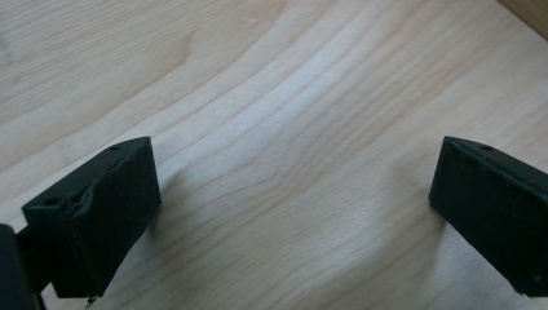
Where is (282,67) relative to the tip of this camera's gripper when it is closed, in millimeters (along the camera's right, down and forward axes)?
(-6, -38, 5)

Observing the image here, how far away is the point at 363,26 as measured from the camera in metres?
0.124

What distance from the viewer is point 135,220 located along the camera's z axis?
73 mm

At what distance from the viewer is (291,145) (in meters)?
0.103

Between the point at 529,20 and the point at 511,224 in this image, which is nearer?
the point at 511,224

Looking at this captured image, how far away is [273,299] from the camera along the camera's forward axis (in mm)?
83

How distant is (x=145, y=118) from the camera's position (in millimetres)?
107

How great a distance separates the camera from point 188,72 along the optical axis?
4.55 inches

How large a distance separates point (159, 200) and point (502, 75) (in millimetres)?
142

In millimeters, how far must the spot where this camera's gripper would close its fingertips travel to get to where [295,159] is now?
11

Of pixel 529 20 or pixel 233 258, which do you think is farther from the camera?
pixel 529 20

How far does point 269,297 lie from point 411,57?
0.356 ft

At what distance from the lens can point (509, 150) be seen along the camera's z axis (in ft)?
0.333

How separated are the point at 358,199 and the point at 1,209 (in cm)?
12.0

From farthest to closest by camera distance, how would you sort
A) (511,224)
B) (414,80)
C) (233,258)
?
(414,80), (233,258), (511,224)

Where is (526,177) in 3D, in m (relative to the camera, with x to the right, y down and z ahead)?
(0.055, 0.005, 0.061)

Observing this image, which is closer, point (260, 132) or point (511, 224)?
point (511, 224)

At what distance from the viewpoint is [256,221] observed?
0.303 feet

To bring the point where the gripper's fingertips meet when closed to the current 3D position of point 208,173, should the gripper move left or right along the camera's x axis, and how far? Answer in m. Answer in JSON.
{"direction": "left", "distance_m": 0.033}

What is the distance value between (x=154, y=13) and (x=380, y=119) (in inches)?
4.38

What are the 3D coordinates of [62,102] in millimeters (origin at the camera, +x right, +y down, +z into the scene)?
(-84, -21, 110)

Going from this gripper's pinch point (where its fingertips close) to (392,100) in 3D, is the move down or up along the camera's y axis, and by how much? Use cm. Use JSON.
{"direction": "up", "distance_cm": 2.4}

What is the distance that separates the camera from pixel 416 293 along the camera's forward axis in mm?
83

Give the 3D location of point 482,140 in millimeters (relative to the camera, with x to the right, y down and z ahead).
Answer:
(77, -6, 103)

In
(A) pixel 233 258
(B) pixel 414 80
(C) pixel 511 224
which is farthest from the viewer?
(B) pixel 414 80

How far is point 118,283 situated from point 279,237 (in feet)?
0.169

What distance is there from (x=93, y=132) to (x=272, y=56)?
0.076 m
